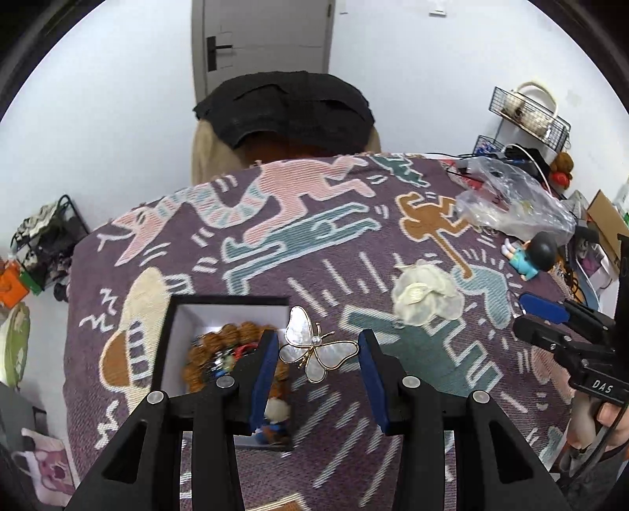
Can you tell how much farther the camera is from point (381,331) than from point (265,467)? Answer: 3.5 inches.
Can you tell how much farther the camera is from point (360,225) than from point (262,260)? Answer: 2.0 inches.
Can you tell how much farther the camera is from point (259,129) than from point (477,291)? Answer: 7.1 inches.
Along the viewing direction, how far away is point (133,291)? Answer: 9.4 inches.
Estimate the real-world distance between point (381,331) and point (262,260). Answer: 6.2 inches.
